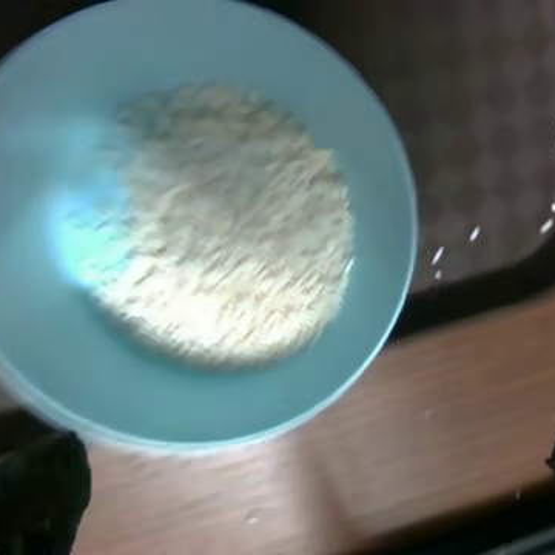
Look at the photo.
Please say distance from gripper finger tip until the light blue cup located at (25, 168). Answer in inches. Say it as you would aloud. four inches
